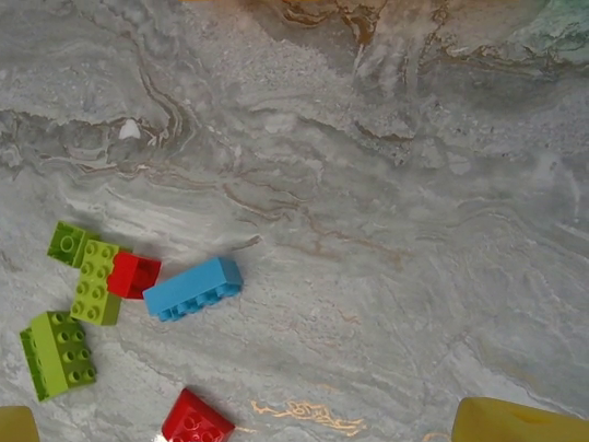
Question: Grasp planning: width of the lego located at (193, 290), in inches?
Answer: 1.1 in

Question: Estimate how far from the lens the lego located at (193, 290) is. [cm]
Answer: 28.9 cm

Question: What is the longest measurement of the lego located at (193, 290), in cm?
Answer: 6.9 cm

